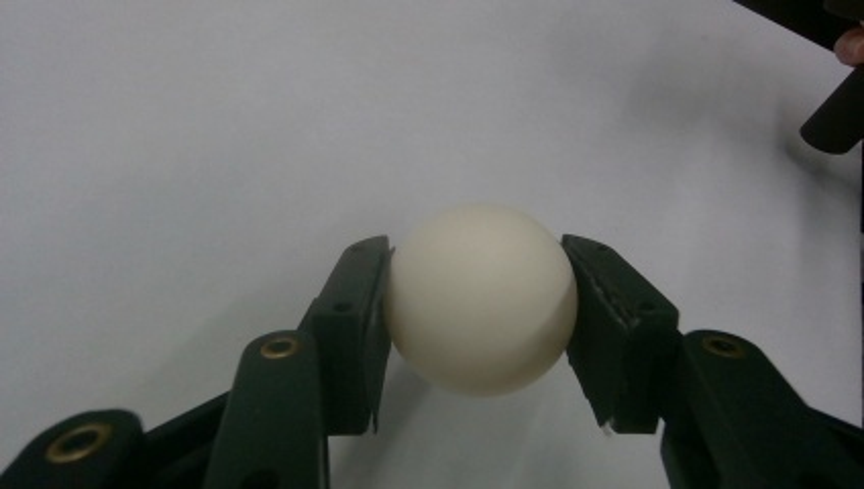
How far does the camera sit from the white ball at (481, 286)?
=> ~7.0 cm
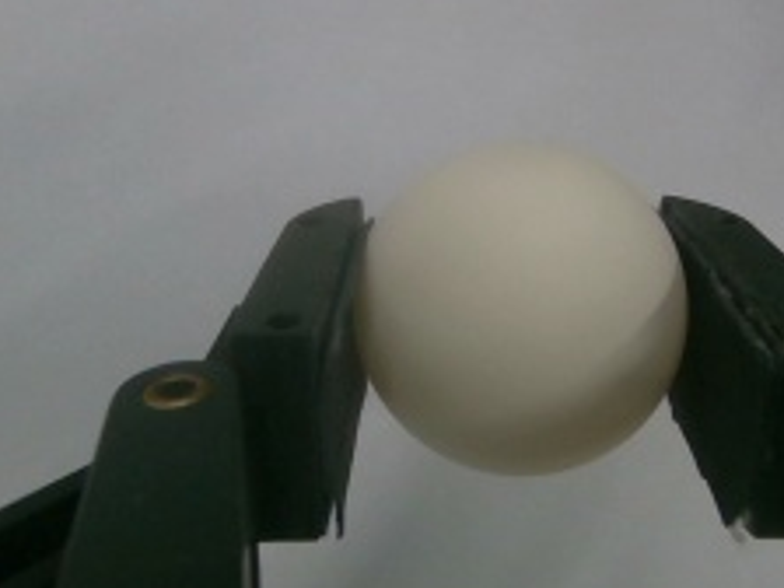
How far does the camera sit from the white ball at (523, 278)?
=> ~7.1 cm
